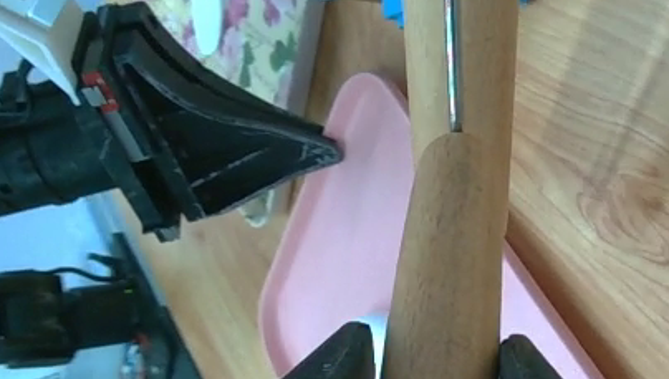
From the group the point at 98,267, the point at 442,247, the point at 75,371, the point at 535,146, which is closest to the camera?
the point at 442,247

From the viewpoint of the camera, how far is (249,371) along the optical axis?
1.796 ft

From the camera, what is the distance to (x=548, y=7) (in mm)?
270

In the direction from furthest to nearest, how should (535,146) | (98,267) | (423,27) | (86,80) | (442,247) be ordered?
1. (98,267)
2. (86,80)
3. (535,146)
4. (423,27)
5. (442,247)

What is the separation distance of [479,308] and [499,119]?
5.1 centimetres

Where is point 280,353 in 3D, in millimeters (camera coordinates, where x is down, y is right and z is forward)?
(111, -35, 484)

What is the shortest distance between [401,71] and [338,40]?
0.211 ft

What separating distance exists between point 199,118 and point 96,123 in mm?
47

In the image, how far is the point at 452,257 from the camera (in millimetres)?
138

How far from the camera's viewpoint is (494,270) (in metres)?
0.140

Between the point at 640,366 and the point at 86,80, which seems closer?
the point at 640,366

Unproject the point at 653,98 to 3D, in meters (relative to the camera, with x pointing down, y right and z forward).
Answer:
(-0.031, 0.107, 0.228)

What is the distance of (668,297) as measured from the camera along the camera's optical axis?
0.223 m

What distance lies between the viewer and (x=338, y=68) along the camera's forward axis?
1.346 feet

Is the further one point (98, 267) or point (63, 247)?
point (63, 247)

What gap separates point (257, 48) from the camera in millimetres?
492

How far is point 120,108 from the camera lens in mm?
339

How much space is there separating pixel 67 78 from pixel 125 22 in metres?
0.046

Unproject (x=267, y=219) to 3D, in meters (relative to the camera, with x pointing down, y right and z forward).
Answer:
(0.020, -0.042, 0.483)

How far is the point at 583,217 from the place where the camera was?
10.06 inches

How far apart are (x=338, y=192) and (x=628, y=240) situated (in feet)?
0.659

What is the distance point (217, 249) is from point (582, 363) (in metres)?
0.387

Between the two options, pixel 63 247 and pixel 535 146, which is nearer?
pixel 535 146
